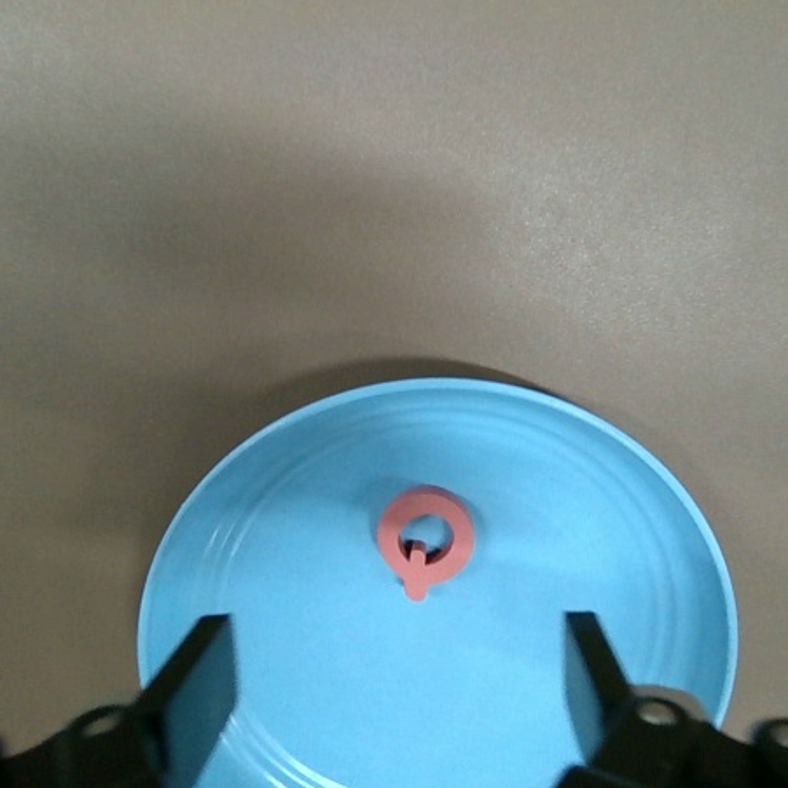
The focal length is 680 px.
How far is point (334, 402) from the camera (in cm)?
19.7
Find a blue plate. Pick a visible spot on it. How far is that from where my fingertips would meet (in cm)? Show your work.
Where the fingertips would meet: at (399, 631), depth ≈ 16.4 cm
Blue plate: at (376, 696), depth ≈ 23.8 cm
Forward = object depth - fingertip depth = 23.8 - 16.4 = 7.4 cm
Right of the fingertips ≈ -1.3 cm
Down from the fingertips ≈ 5.0 cm
Total distance = √(forward² + right² + down²) = √(7.4² + (-1.3)² + 5.0²) = 9.0 cm
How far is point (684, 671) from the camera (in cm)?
22.9
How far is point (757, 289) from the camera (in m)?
0.22
